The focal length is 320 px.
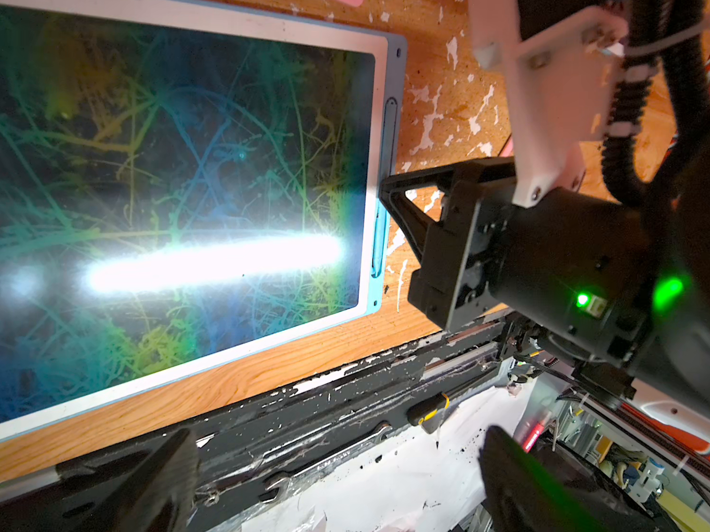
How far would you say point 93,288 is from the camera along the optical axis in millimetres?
154

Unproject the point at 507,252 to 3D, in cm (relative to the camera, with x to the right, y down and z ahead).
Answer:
(7.3, -0.6, 15.9)

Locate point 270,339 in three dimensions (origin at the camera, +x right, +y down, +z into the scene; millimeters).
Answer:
(-61, 49, 228)

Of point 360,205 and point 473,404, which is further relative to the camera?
point 473,404

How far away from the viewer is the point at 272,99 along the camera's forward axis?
0.170 m

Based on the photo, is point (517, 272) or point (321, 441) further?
point (321, 441)

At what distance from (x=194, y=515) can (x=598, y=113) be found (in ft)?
1.158

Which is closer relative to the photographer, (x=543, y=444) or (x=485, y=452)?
(x=485, y=452)

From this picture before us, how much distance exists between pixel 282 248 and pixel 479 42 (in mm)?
146

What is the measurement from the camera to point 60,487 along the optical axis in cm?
18.5

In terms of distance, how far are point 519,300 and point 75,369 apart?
0.230m

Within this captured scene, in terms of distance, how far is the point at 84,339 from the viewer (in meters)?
0.160

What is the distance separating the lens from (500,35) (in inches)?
5.54

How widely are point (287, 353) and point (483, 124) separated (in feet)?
0.778

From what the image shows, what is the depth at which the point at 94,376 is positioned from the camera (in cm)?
17.0

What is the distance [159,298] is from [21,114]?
3.72 inches

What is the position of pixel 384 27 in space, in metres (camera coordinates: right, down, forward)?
(0.017, -0.135, 0.194)

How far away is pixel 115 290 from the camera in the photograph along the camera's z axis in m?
0.160

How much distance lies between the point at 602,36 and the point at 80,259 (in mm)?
238

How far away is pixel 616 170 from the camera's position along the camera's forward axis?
13.6 centimetres

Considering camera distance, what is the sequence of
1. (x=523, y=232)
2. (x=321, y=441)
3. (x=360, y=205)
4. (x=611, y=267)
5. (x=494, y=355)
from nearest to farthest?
(x=611, y=267)
(x=523, y=232)
(x=360, y=205)
(x=321, y=441)
(x=494, y=355)

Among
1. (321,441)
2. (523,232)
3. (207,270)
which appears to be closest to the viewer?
(523,232)

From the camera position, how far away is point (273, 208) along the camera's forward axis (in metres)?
0.193
